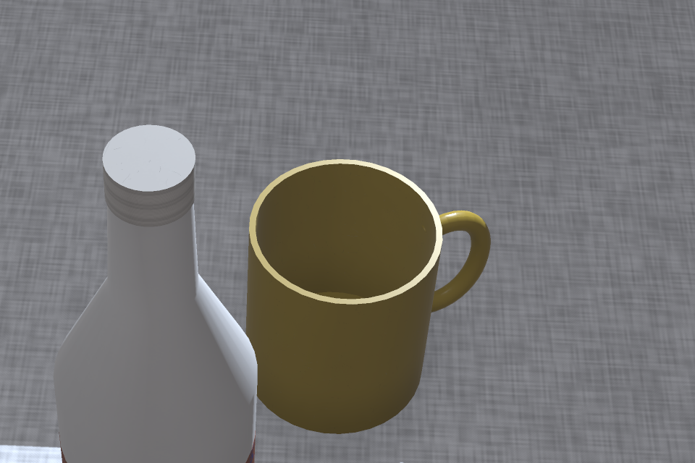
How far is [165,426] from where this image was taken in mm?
614

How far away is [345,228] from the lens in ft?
2.864

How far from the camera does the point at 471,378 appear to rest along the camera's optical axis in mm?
883

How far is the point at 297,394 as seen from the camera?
837 millimetres

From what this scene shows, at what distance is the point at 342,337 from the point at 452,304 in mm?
132

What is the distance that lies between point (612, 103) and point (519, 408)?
0.778 ft

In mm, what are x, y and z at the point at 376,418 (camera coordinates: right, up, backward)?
(15, -93, -855)

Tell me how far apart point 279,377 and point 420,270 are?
88mm

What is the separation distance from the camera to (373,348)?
0.808 m

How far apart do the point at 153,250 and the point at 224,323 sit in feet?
0.207

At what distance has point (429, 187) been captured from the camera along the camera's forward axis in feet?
3.186

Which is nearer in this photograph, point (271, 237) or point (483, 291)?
point (271, 237)

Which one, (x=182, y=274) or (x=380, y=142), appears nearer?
(x=182, y=274)

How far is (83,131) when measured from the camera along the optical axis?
3.226 feet

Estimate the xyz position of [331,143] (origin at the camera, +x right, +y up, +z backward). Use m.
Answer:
(-0.009, 0.051, -0.989)

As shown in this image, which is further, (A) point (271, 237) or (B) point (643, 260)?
(B) point (643, 260)

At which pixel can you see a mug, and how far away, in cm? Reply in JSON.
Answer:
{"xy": [352, 257], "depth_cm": 88.8}

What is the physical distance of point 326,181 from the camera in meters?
0.845
